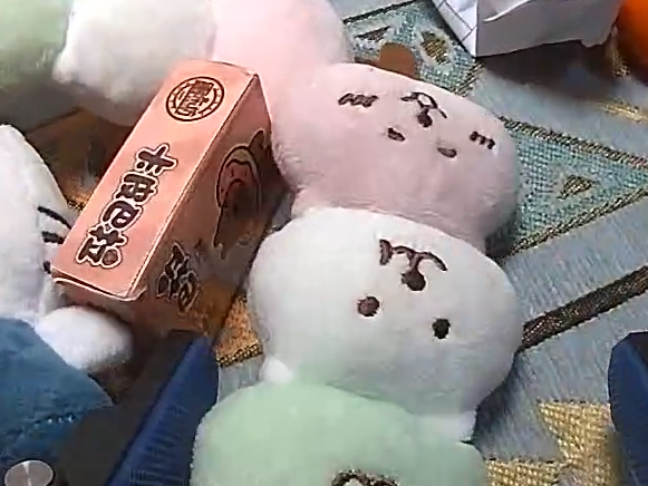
Q: In a swap of the white-and-blue plush at (1,297) and the three-ball plush at (371,378), is the three-ball plush at (371,378)'s trip across the image toward the left or right?
A: left
Q: If a wiper moved rightward across the whole photo, which would it pass later, the three-ball plush at (371,378) or the white-and-blue plush at (1,297)?
A: the three-ball plush
